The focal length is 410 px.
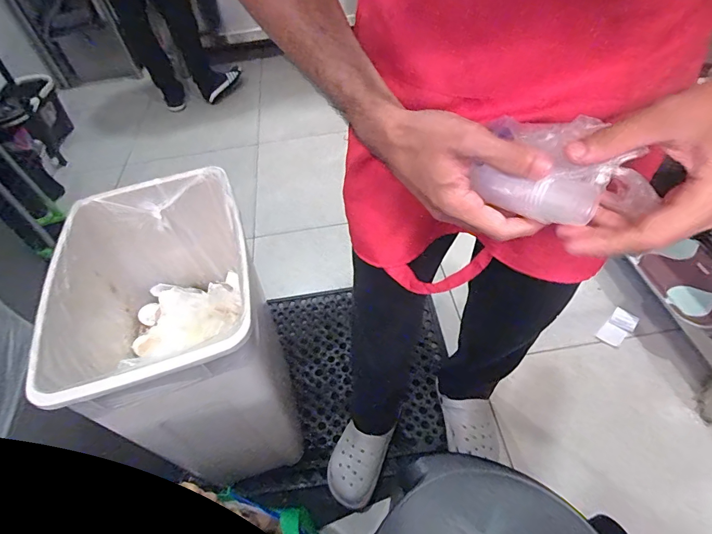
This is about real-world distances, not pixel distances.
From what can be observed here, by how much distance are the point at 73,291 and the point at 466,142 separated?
26.37 inches

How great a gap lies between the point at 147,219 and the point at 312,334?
58.8 cm

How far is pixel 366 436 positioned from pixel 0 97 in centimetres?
220.0

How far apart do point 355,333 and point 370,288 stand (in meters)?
0.16

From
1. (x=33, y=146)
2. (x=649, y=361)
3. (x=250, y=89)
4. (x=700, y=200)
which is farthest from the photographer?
(x=250, y=89)

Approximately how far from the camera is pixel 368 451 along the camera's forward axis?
0.90 metres

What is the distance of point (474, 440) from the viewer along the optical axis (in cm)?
91.2

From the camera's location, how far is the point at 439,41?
0.38 metres

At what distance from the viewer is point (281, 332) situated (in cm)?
122.2

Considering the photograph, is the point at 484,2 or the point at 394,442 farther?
the point at 394,442

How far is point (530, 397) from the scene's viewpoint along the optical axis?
103.4 centimetres

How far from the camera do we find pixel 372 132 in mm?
341

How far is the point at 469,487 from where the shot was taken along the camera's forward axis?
44.0 centimetres

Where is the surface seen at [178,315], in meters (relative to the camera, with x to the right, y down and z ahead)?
(-0.349, 0.095, 0.812)

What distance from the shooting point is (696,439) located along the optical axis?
962mm

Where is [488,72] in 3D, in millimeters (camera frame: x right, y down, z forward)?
(123, -180, 381)

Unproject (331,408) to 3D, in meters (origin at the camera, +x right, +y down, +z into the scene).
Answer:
(-0.063, 0.360, 1.049)

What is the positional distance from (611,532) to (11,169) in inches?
94.77

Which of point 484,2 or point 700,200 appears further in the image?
point 484,2

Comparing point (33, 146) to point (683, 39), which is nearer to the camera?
point (683, 39)

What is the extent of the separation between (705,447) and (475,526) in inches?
34.43

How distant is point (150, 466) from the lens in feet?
2.79

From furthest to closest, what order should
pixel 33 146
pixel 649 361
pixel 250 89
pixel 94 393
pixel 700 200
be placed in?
pixel 250 89 > pixel 33 146 > pixel 649 361 > pixel 94 393 > pixel 700 200
